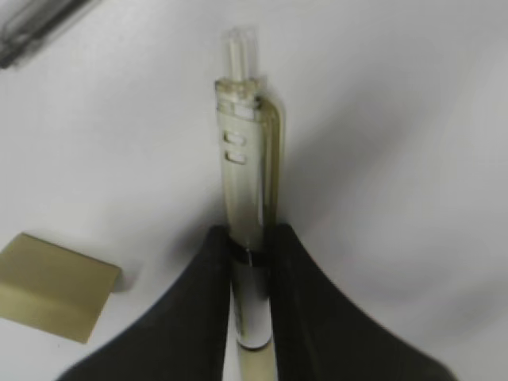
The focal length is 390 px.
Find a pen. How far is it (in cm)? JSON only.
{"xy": [248, 117], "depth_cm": 9.6}
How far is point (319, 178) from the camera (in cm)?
10.8
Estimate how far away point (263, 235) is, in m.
0.112
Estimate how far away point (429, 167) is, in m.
0.106
